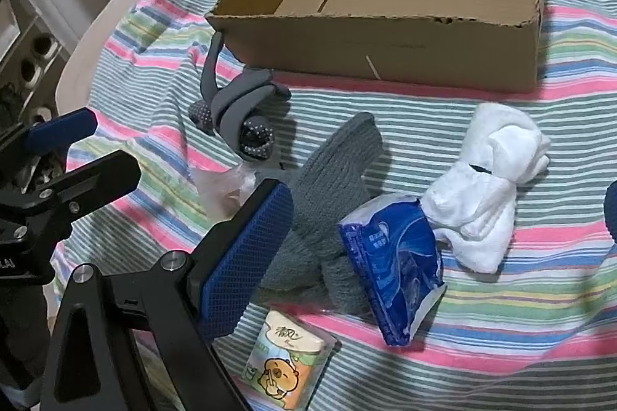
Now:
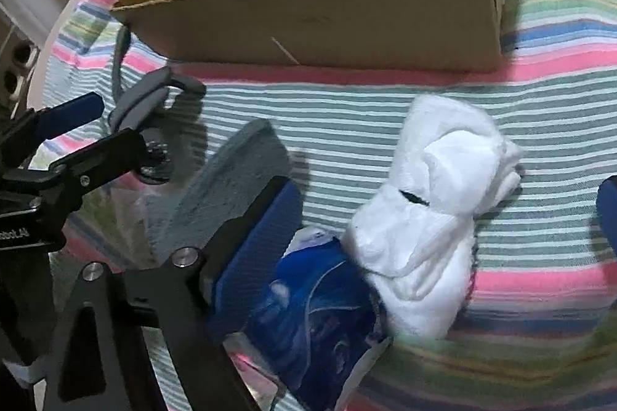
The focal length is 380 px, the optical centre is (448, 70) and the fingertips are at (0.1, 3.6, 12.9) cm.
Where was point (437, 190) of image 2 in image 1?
[498, 162]
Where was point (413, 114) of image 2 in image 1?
[479, 114]
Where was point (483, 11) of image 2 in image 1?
[532, 50]
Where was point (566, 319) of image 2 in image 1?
[580, 258]
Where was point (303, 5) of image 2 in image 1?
[402, 35]
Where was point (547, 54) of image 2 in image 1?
[566, 82]
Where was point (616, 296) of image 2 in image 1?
[613, 243]
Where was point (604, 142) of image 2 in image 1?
[604, 141]
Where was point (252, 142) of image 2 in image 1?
[360, 128]
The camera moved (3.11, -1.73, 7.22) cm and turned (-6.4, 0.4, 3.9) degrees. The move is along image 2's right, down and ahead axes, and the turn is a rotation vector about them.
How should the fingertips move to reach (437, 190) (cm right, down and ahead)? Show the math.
In image 1: (498, 162)
Lens distortion: small
Without the rotation = (498, 162) rotated by (6.4, -0.4, -3.9) degrees = (499, 115)
Shift in y = 115 - 190 = -75 px
Pixels from centre = 115 - 70 = 45 px
Depth = (focal length · move down - pixels from centre · move ahead) / shift = (380 · (-1.73) - 45 · 7.22) / (-75) = (-657.4 - 324.9) / (-75) = -982.3 / (-75) = 13.1 cm
Right of the camera ≈ -0.4 cm
Down from the camera ≈ 4.3 cm
Offset = (right, down, depth) - fingertips = (-0.4, 4.3, 13.1) - (0.1, 3.6, 12.9) = (-0.5, 0.7, 0.2) cm
If I closed now, would that point be between the fingertips? yes
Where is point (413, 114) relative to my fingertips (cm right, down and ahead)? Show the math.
In image 1: (479, 114)
Lens distortion: small
Without the rotation = (479, 114) rotated by (6.4, -0.4, -3.9) degrees = (478, 69)
Shift in x = 478 - 413 = 65 px
Pixels from centre = 478 - 448 = 30 px
Depth = (focal length · move right - pixels from centre · move ahead) / shift = (380 · 3.11 - 30 · 7.22) / 65 = (1181.8 - 216.6) / 65 = 965.2 / 65 = 14.8 cm
Right of the camera = (x - centre x) · depth / focal length = (413 - 448) · 14.8 / 380 = -1.4 cm
Down from the camera = (y - centre y) · depth / focal length = (114 - 70) · 14.8 / 380 = 1.7 cm
Offset = (right, down, depth) - fingertips = (-1.4, 1.7, 14.8) - (0.1, 3.6, 12.9) = (-1.5, -1.9, 1.9) cm
If I closed now, would that point be between the fingertips? no
